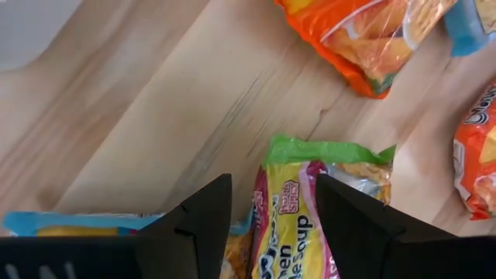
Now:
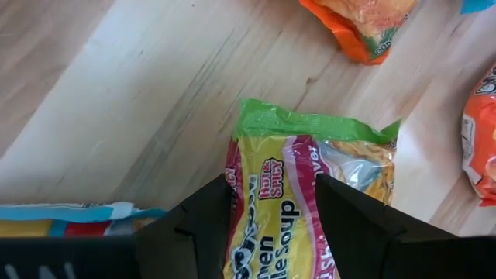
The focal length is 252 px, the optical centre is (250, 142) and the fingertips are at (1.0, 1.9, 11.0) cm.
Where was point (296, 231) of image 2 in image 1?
[310, 240]
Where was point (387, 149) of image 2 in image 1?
[384, 169]
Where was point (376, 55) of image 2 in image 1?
[379, 92]
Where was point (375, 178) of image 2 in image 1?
[375, 194]
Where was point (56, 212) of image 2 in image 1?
[120, 221]
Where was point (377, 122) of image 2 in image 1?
[378, 146]
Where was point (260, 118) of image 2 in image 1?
[282, 148]
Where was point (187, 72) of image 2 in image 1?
[223, 106]
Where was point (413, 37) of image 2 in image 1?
[410, 74]
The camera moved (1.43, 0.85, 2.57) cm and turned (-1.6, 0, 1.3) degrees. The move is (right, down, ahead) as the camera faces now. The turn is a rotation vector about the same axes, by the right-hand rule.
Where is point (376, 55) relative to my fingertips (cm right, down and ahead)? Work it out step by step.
In image 1: (379, 92)
Lens distortion: small
Corrected for the turn = (379, 92) rotated by (1.6, 0, -1.3) degrees = (379, 82)
Disparity in y = 82 - 55 = 27 px
Pixels from centre = 82 - 142 = -60 px
Depth = (focal length * move down - pixels from centre * move ahead) / disparity = (252 * 0.85 - (-60) * 2.57) / 27 = (214.2 - (-154.2)) / 27 = 368.4 / 27 = 13.6 cm
Right of the camera = (x - centre x) * depth / focal length = (376 - 250) * 13.6 / 252 = 6.8 cm
Down from the camera = (y - centre y) * depth / focal length = (55 - 142) * 13.6 / 252 = -4.7 cm
Offset = (right, down, depth) - fingertips = (6.8, -4.7, 13.6) - (1.0, 1.9, 11.0) = (5.8, -6.6, 2.6) cm
Would closing now pinch that exact spot? no
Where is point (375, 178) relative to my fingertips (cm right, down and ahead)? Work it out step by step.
In image 1: (375, 194)
Lens distortion: small
Corrected for the turn = (375, 194) rotated by (1.6, 0, -1.3) degrees = (375, 184)
Disparity in y = 184 - 178 = 6 px, too small to triangulate
Estimated depth ~ 12.2 cm
Right of the camera = (x - centre x) * depth / focal length = (375 - 250) * 12.2 / 252 = 6.1 cm
Down from the camera = (y - centre y) * depth / focal length = (178 - 142) * 12.2 / 252 = 1.7 cm
Offset = (right, down, depth) - fingertips = (6.1, 1.7, 12.2) - (1.0, 1.9, 11.0) = (5.1, -0.2, 1.2) cm
Would closing now pinch that exact spot? no
